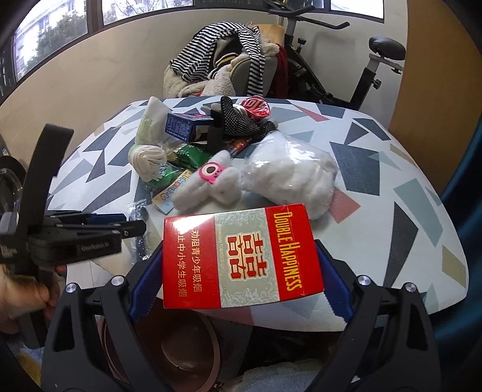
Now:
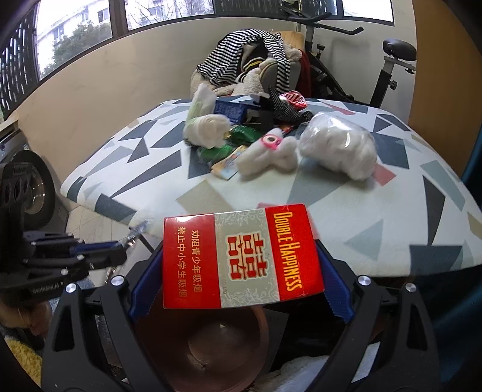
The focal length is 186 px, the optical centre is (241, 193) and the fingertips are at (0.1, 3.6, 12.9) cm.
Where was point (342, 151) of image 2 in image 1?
[286, 190]
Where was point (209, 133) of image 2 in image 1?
[143, 169]
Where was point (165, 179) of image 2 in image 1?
[114, 207]
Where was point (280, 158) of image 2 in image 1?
[217, 193]
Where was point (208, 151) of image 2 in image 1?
[147, 182]
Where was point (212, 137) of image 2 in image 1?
[146, 173]
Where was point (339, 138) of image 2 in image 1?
[283, 175]
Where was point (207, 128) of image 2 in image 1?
[140, 164]
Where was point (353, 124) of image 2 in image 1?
[310, 149]
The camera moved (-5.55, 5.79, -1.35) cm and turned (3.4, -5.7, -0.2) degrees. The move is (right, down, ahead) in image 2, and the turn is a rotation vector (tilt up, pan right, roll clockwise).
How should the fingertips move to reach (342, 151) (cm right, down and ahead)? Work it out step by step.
In image 1: (286, 190)
Lens distortion: too large to triangulate
Depth: about 19.2 cm
Right of the camera: about 11.9 cm
Down from the camera: about -4.9 cm
Offset = (right, down, depth) - fingertips = (11.9, -4.9, 19.2) - (0.1, 3.6, 12.9) = (11.8, -8.5, 6.3) cm
Between the fingers? no
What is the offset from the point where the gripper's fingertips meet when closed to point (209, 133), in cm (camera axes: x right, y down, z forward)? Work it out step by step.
In image 1: (143, 169)
Lens distortion: large, but it has little effect on this depth
With the camera's turn undone = (143, 169) rotated by (-3.4, 5.7, 0.2) degrees = (166, 181)
Disparity in y = 181 - 133 = 48 px
Pixels from centre = 181 - 193 = -12 px
Depth = (focal length * move down - pixels from centre * move ahead) / disparity = (186 * 5.79 - (-12) * (-1.35)) / 48 = (1076.94 - 16.2) / 48 = 1060.74 / 48 = 22.1 cm
Right of the camera: about -4.0 cm
Down from the camera: about -7.5 cm
Offset = (right, down, depth) - fingertips = (-4.0, -7.5, 22.1) - (0.1, 3.6, 12.9) = (-4.1, -11.1, 9.2) cm
Between the fingers? no
